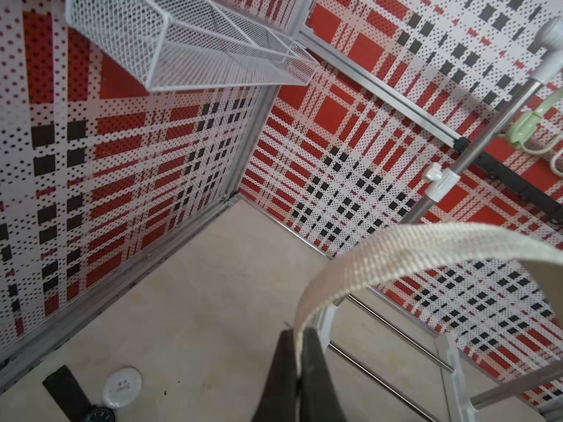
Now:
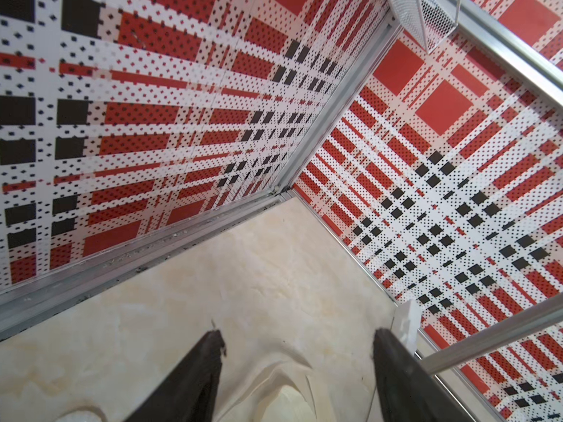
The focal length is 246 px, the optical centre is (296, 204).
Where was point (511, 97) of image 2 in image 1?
[369, 103]
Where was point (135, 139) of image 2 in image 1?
[111, 202]
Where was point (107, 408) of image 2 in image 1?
[136, 364]
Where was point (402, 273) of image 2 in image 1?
[333, 237]
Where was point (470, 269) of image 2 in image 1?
[374, 223]
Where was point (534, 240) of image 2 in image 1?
[405, 194]
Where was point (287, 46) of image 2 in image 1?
[201, 109]
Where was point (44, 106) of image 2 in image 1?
[60, 206]
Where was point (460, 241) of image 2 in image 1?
[363, 205]
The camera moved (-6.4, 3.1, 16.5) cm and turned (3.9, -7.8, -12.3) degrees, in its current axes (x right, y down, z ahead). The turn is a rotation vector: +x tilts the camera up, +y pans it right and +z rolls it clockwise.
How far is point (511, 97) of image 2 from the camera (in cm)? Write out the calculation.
Same point in image 1: (369, 103)
Lens distortion: small, but non-square pixels can throw off triangulation
Estimated depth ≈ 41.7 cm
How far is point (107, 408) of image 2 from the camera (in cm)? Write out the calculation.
Same point in image 1: (136, 364)
Lens distortion: small, but non-square pixels can throw off triangulation
Estimated depth ≈ 21.5 cm
